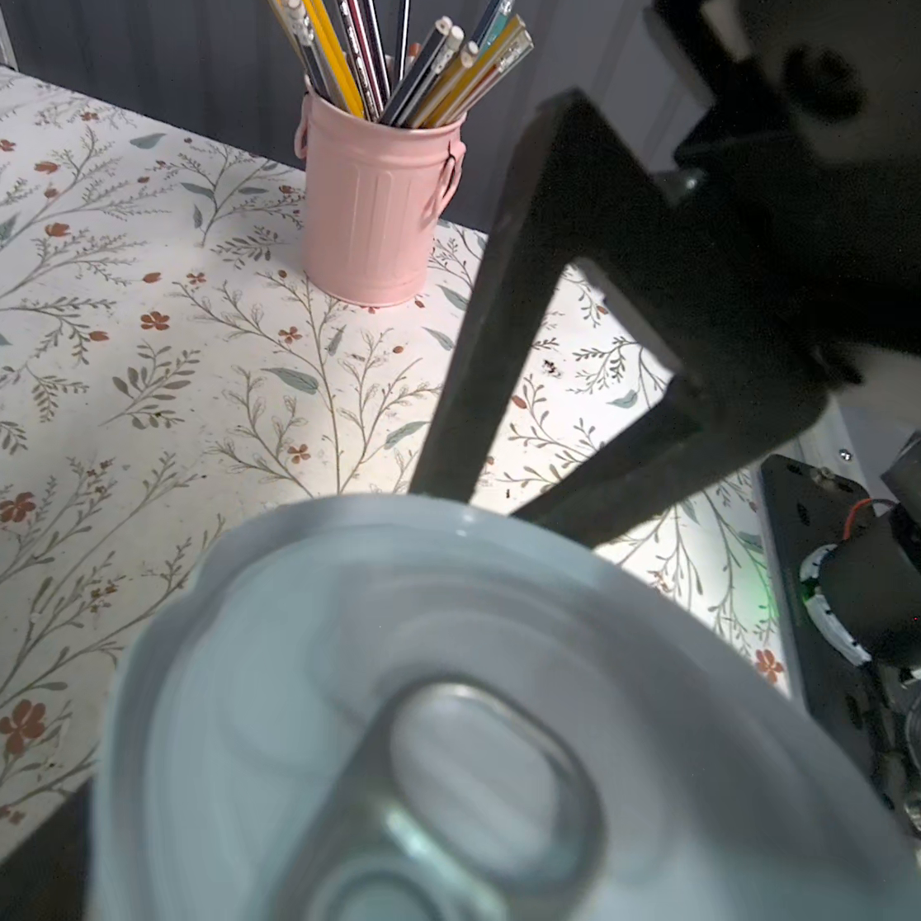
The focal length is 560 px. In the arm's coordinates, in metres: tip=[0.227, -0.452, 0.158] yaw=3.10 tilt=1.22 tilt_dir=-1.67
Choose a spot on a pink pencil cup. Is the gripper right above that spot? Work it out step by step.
Pink pencil cup: at (383, 173)
Spot straight below the gripper: (344, 870)
Error right in the image: about -0.011 m (as if seen from straight overhead; perspective puts the point's pixel right of the landing spot)
Error up in the image: about 0.287 m
Image right, in the arm's axes = (cos(yaw), sin(yaw)) = (cos(3.10), sin(3.10)) = (-0.999, 0.042)
Image up, in the arm's axes = (-sin(yaw), cos(yaw)) = (-0.042, -0.999)
Move = error right * image right + error up * image up = -0.011 * (-0.999, 0.042) + 0.287 * (-0.042, -0.999) = (-0.001, -0.287) m
Goal = tip + move = (0.227, -0.452) + (-0.001, -0.287) = (0.226, -0.739) m
Distance to move = sqrt((-0.001)^2 + (-0.287)^2) = 0.287 m
Lined up (within 0.02 m)? 0.287 >= 0.02, so no
